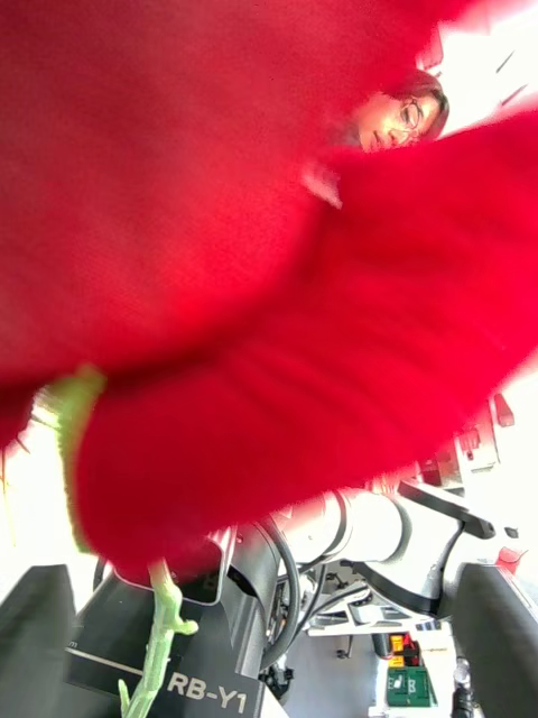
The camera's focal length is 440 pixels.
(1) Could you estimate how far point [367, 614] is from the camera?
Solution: roughly 7 feet
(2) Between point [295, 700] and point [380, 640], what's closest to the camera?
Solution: point [295, 700]
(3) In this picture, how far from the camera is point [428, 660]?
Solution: roughly 12 feet
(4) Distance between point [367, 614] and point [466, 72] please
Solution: roughly 15 feet
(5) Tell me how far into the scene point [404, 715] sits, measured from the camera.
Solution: roughly 12 feet
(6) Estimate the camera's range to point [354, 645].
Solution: roughly 12 feet
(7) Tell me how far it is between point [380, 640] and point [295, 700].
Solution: roughly 3 feet
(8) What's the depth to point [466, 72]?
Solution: roughly 13 feet
